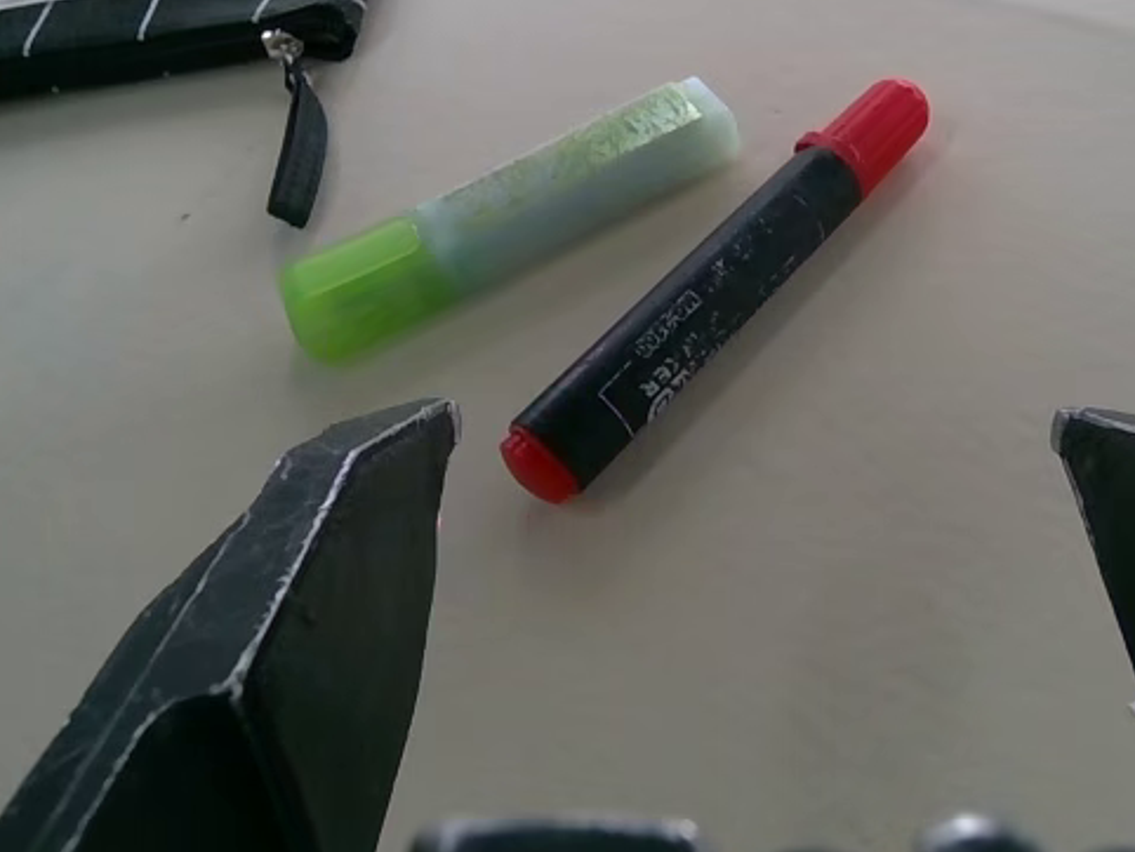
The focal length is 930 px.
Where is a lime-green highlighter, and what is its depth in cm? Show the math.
Location: (366, 288)
Edges: (292, 324), (726, 108)
Apparent size = √((726 - 292)² + (324 - 108)²) = 485 px
Actual size ≈ 11.1 cm
Depth = focal length × actual size / apparent size = 930 × 11.1 / 485 = 21.3 cm
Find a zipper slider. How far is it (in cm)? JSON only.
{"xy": [304, 147], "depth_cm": 24.8}
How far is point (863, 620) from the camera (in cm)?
15.4
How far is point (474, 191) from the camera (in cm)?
21.2
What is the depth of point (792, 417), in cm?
18.3
